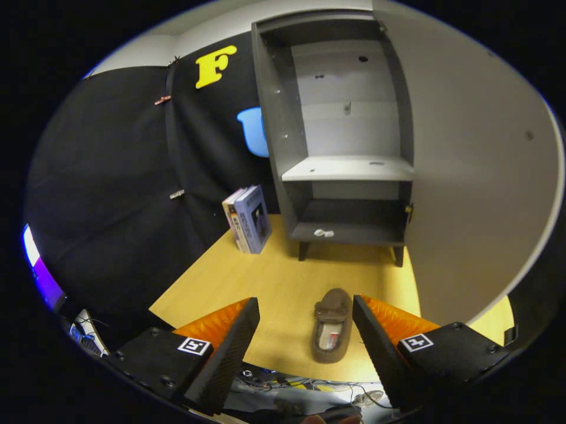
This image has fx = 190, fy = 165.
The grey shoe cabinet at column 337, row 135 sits 624 mm from the camera.
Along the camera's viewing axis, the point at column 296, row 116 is 574 mm out.
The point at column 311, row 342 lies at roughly 338 mm from the camera.
